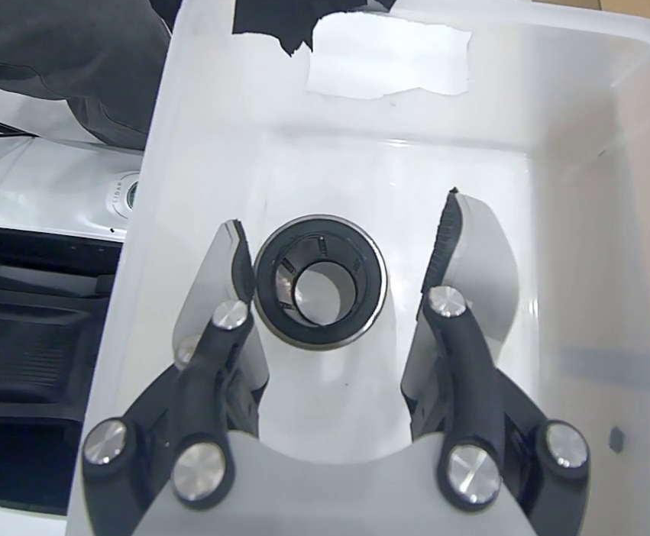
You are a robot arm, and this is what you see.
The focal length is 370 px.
### Depth-wise, the white label seen at [388, 60] or the spot at pixel [473, 390]: which comes first?
the spot at pixel [473, 390]

### What distance is the spot at pixel [119, 445] from the camera at?
0.074 metres

### Judge whether the spot at pixel [264, 203] lies more than 0.092 metres away from the camera. Answer yes or no.
yes

